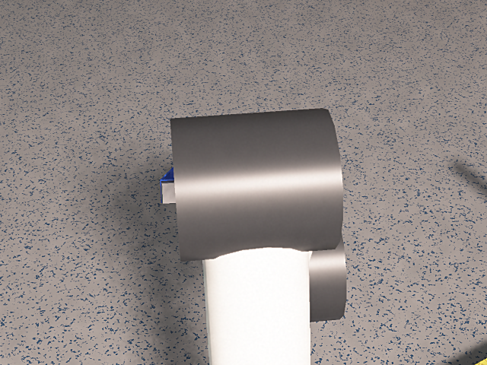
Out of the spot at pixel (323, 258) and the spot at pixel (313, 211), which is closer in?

the spot at pixel (313, 211)

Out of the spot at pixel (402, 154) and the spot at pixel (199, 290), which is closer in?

the spot at pixel (199, 290)

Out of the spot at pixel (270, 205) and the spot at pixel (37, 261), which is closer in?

the spot at pixel (270, 205)

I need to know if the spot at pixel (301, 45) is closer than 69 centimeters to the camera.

no

